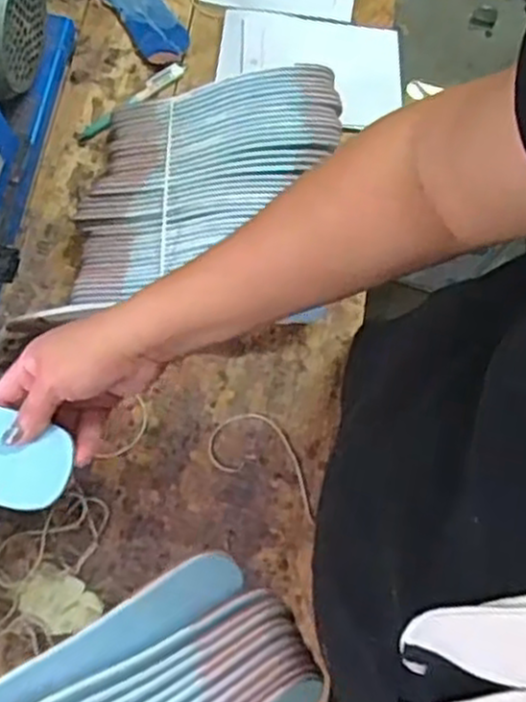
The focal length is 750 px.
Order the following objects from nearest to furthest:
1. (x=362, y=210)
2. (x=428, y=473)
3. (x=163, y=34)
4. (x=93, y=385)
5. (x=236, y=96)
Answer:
(x=428, y=473)
(x=362, y=210)
(x=93, y=385)
(x=236, y=96)
(x=163, y=34)

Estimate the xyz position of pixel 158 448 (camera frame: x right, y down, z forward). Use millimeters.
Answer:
(-94, 82, 719)

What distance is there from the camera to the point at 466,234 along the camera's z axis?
0.411 m

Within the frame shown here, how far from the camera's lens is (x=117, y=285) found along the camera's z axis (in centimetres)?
68.2

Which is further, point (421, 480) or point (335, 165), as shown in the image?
point (335, 165)

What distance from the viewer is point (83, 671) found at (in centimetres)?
43.9

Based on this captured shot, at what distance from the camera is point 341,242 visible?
0.425 metres

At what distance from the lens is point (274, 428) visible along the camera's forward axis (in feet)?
2.372

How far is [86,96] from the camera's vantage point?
786 mm

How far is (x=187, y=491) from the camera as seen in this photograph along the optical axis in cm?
70.9

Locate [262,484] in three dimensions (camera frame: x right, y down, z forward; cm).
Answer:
(0.0, 11.2, 71.3)

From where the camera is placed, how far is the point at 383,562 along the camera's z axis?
349 mm

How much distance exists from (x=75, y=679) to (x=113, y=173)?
43.2 cm

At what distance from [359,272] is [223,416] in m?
0.314

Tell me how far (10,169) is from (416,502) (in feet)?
1.744

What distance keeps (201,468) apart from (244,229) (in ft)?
1.044

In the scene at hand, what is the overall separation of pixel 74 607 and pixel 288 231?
41.6 centimetres

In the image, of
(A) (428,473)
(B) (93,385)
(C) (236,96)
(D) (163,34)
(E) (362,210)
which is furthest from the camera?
(D) (163,34)

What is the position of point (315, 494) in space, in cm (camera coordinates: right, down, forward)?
(4.7, 12.0, 71.4)

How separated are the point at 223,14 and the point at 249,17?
3.1 centimetres

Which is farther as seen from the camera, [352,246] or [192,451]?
[192,451]

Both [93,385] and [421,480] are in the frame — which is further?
[93,385]

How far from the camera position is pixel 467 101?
36.3 cm
